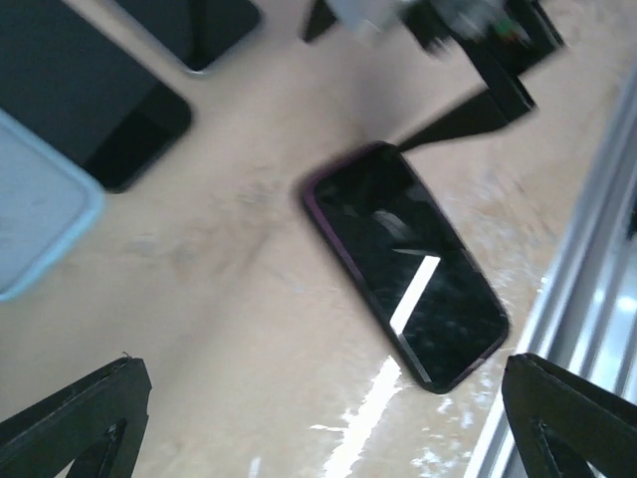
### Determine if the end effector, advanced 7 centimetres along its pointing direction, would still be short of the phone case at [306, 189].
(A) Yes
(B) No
A

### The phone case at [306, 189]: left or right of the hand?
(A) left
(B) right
A

